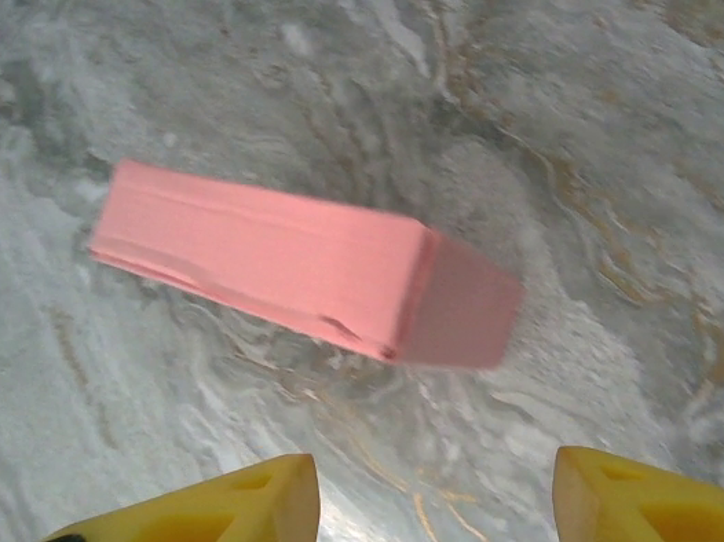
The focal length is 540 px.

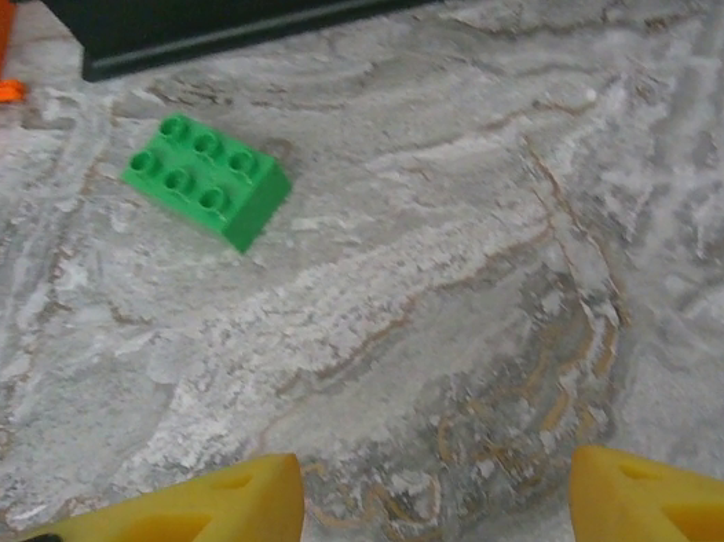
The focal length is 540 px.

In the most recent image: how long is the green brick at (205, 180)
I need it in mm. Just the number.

51

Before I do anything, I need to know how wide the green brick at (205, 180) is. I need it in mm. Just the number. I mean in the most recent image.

31

